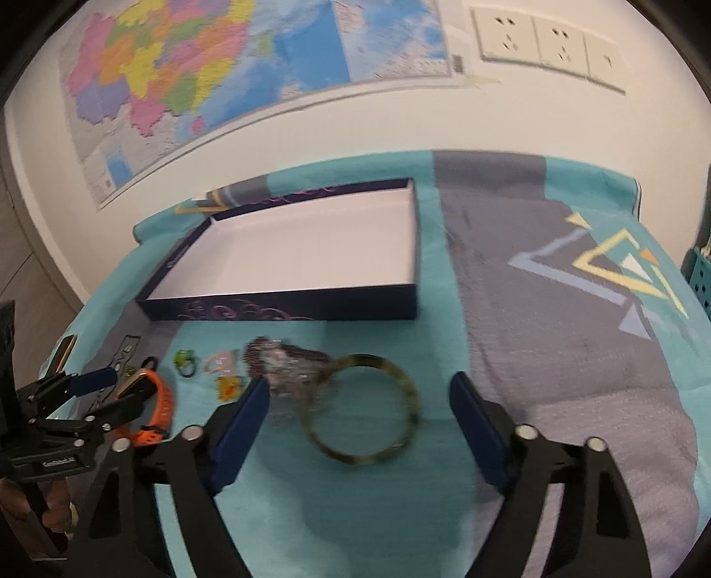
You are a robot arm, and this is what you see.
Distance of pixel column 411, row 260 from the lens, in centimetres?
22.5 cm
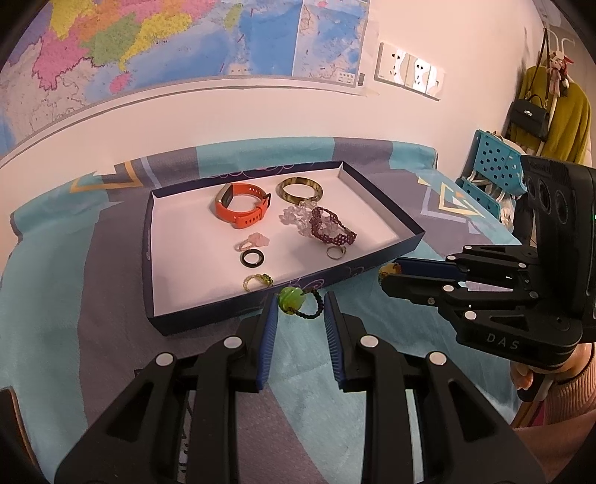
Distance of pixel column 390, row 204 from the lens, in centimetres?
29.3 cm
